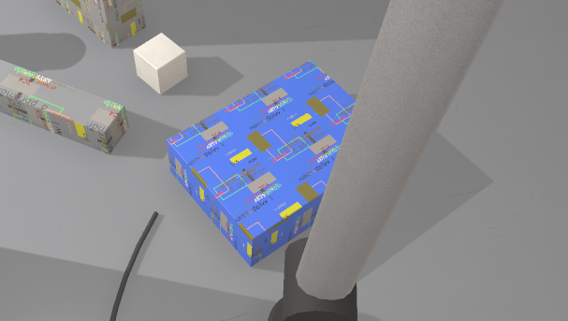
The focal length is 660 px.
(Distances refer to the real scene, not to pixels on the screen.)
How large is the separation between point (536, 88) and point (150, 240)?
0.537 meters

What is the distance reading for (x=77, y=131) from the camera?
0.758 m

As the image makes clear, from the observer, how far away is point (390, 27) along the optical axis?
0.309m

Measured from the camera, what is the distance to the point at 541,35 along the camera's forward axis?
0.942 m

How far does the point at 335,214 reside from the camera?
0.428 metres

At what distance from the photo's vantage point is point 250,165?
2.299ft

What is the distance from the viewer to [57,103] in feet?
2.483

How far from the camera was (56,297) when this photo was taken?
662 mm

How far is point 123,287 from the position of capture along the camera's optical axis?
2.195 feet

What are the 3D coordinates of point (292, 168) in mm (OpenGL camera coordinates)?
(9, -9, -702)

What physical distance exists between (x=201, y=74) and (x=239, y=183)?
0.741ft

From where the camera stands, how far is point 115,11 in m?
0.835

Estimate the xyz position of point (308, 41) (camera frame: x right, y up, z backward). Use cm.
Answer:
(3.3, 16.1, -90.4)

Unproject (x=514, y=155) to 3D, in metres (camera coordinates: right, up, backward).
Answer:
(0.278, 0.005, -0.812)
